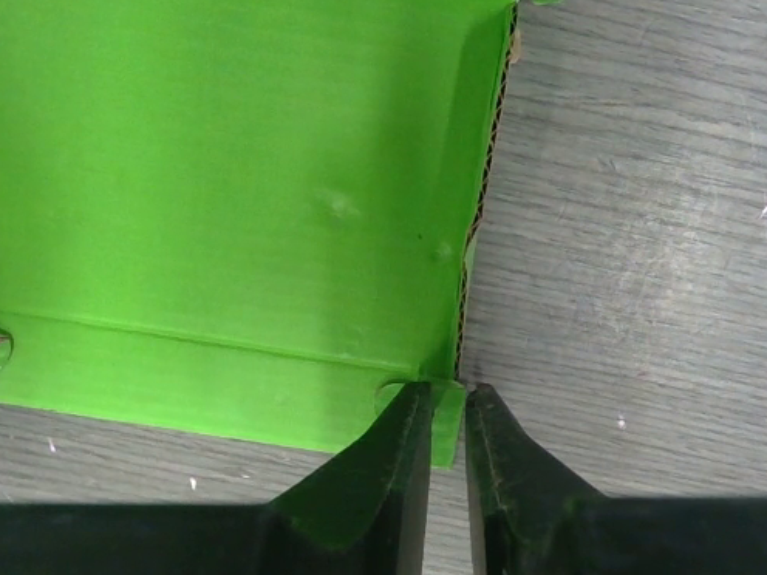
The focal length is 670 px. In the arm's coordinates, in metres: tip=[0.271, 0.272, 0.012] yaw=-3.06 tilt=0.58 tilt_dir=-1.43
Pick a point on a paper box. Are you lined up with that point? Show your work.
Paper box: pixel (181, 186)
Where the gripper would land: (444, 396)
Gap right in the picture ≈ -0.053 m
Gap up in the picture ≈ 0.047 m
Picture right, in the arm's axes = (cos(yaw), sin(yaw)) = (cos(-3.06), sin(-3.06)) = (-0.997, -0.082)
Picture up, in the arm's axes = (-sin(yaw), cos(yaw)) = (0.082, -0.997)
Move = gap right * picture right + gap up * picture up = -0.053 * (-0.997, -0.082) + 0.047 * (0.082, -0.997) = (0.057, -0.043) m
Target = tip + move = (0.271, 0.272) + (0.057, -0.043) = (0.328, 0.229) m
Distance to move = sqrt(0.057^2 + (-0.043)^2) = 0.071 m
Lined up (within 0.02 m)? 0.071 >= 0.02, so no
